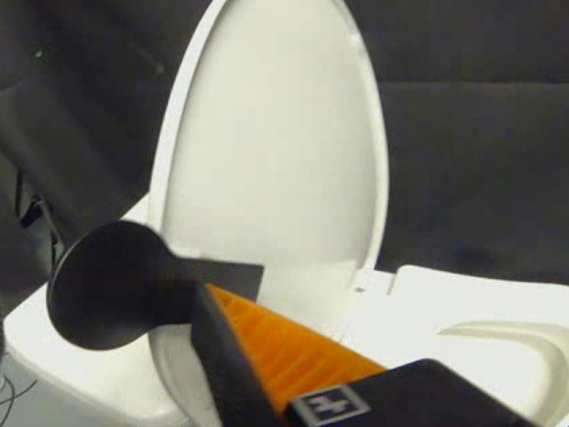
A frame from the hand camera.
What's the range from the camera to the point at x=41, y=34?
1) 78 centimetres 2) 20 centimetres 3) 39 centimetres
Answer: 1)
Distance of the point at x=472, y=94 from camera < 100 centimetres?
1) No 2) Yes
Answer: 2)
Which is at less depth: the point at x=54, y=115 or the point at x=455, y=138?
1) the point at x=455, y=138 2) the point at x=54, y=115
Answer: 1)
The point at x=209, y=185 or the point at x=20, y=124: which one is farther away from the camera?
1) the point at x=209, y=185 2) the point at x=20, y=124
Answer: 2)
